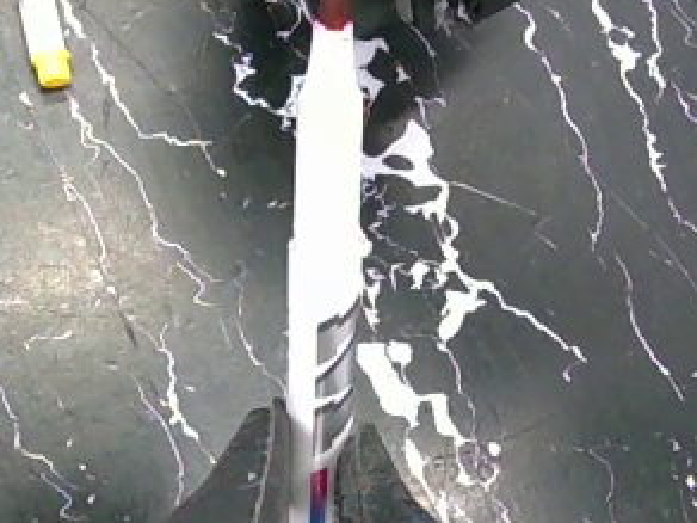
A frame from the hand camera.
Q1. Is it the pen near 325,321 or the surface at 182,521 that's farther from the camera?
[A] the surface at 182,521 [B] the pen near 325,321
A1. [B]

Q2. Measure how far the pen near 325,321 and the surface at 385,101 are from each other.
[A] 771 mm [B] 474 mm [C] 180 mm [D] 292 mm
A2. [C]

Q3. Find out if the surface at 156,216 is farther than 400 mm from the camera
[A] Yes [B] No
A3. [B]

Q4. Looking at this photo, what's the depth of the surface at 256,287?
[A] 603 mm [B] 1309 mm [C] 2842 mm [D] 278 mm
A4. [D]

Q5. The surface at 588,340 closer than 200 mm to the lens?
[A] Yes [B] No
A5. [B]

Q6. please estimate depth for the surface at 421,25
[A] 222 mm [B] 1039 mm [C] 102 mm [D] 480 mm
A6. [A]

